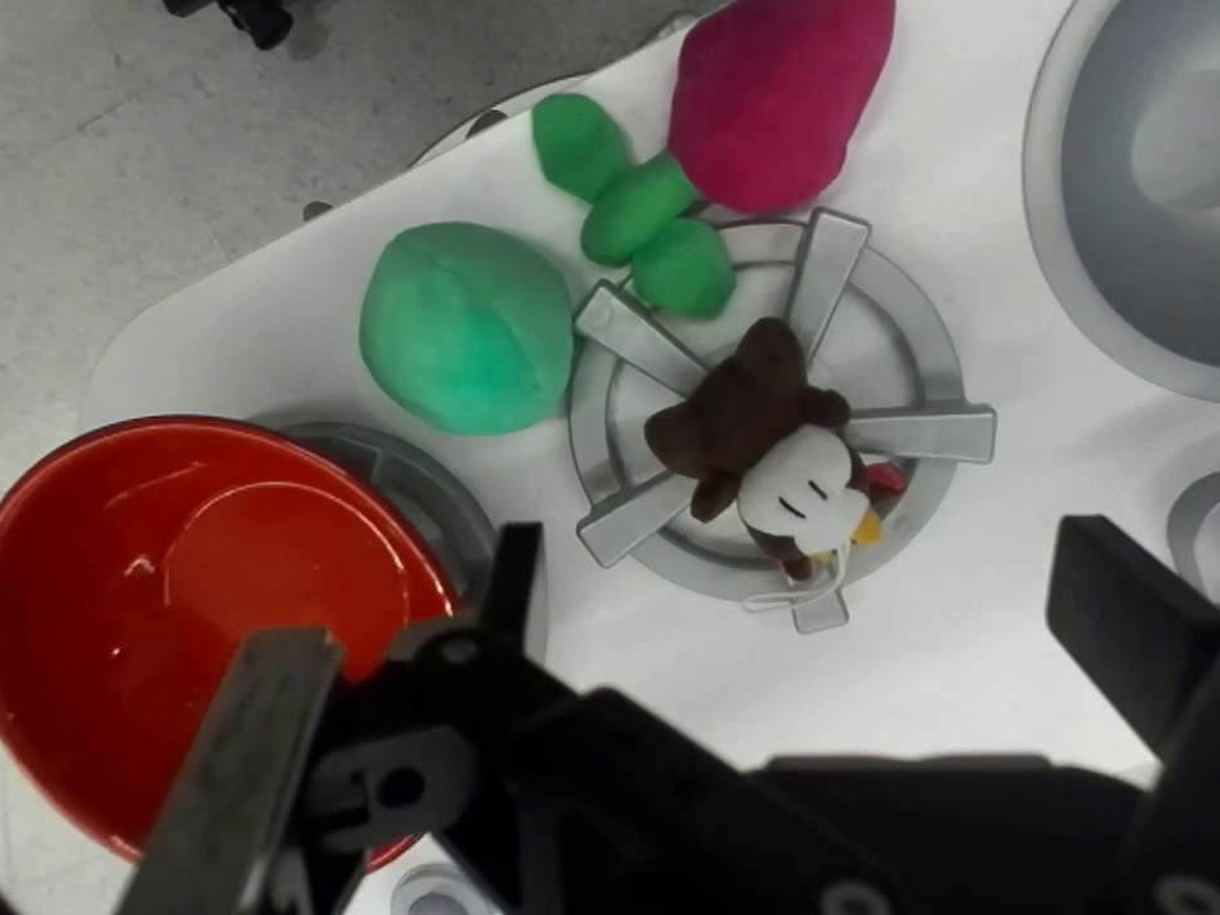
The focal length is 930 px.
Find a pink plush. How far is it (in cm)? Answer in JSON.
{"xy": [775, 102], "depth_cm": 26.2}
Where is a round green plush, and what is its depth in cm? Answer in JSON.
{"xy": [469, 332], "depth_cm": 27.0}
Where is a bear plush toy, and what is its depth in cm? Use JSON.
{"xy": [744, 420], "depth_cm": 28.3}
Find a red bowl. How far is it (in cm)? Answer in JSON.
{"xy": [52, 610], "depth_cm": 31.1}
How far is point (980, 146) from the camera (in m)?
0.30
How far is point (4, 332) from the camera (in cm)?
85.5
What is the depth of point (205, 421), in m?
0.27
